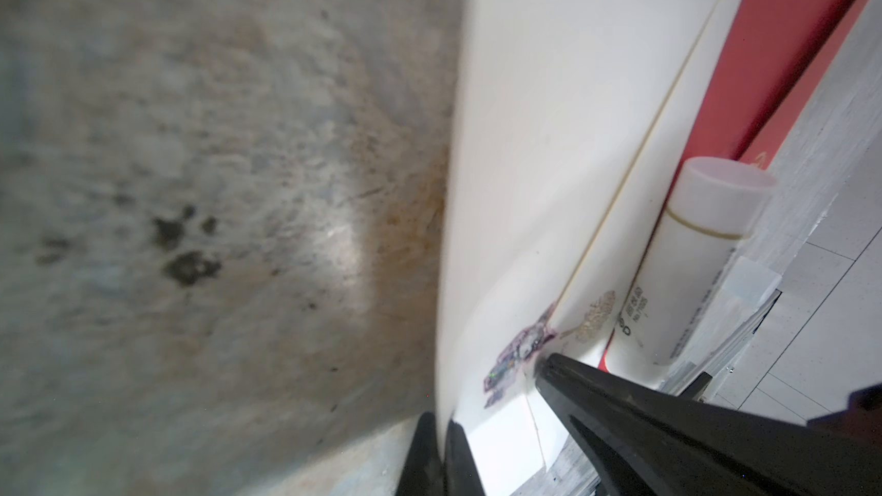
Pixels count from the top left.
The purple glitter sticker at pixel (522, 352) is located 3.8 centimeters from the end effector's fingertips.
